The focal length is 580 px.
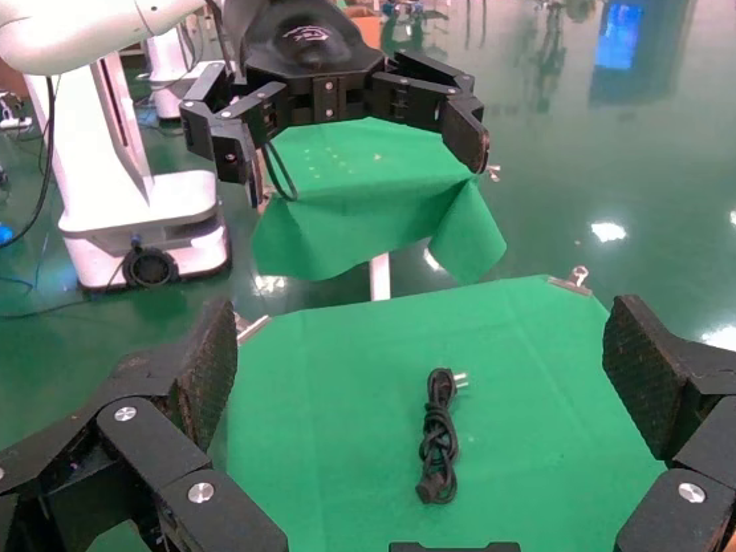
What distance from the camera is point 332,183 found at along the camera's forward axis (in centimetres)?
154.6

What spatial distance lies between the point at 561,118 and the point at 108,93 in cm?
244.4

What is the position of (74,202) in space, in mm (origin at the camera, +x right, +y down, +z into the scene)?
(-1076, -271, 2160)

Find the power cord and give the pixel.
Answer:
(439, 450)

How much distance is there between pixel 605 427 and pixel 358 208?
100.7 centimetres

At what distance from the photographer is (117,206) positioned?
2.242 m

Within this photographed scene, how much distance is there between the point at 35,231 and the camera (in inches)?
106.86

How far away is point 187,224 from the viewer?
2.301 metres

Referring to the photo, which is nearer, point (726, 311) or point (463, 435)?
point (463, 435)

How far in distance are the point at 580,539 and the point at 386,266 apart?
50.67 inches

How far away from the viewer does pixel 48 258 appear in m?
2.492

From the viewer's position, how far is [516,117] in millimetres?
3428

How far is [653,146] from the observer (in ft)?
9.790

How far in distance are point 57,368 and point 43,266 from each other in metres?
0.732

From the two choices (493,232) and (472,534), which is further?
(493,232)

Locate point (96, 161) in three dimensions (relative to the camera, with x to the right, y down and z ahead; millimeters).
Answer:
(-984, -416, 2131)

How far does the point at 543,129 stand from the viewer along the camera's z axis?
10.663 ft
